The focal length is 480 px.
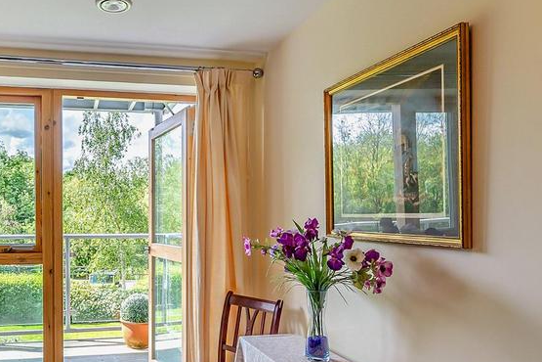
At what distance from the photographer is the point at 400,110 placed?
198 centimetres

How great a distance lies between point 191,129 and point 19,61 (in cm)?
119

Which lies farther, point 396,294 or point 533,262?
point 396,294

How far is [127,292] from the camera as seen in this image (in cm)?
486

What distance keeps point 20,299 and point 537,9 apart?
2.98 meters

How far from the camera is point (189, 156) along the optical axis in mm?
3362

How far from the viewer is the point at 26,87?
2.95 meters

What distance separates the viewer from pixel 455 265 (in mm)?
1727

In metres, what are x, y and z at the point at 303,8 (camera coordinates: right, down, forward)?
(0.14, -0.87, 2.62)

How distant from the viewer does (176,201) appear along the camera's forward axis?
3.50 metres

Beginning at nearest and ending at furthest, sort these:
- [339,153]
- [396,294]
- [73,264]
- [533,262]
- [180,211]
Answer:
[533,262] < [396,294] < [339,153] < [180,211] < [73,264]

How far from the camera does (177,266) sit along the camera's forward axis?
11.4 feet

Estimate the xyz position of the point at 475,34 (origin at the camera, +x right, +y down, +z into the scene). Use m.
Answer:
(0.62, -0.45, 1.72)

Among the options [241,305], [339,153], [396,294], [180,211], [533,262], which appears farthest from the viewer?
[180,211]

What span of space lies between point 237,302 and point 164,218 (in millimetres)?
1144

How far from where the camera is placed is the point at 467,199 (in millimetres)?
1676

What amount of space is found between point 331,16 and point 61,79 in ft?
5.35

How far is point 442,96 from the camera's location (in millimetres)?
1798

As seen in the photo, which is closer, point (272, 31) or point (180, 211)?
point (272, 31)

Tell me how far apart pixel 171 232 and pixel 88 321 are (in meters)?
2.00

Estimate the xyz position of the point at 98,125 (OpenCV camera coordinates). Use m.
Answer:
(-1.87, -0.60, 5.03)

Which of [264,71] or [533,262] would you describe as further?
[264,71]

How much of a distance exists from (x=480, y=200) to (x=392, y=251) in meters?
0.47
